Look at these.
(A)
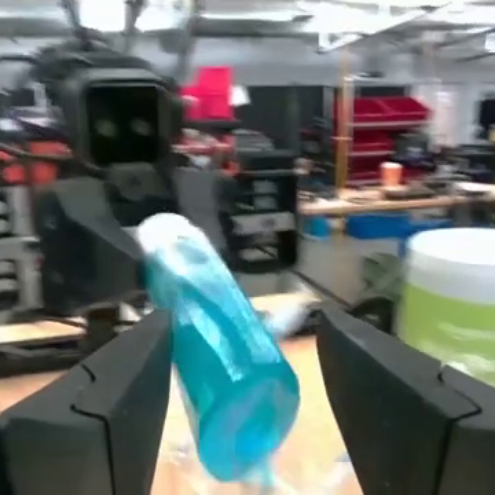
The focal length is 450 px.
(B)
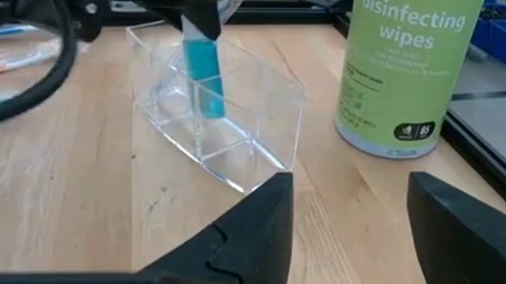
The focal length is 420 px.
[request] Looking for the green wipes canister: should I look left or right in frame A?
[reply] Right
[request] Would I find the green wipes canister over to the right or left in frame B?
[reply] Right
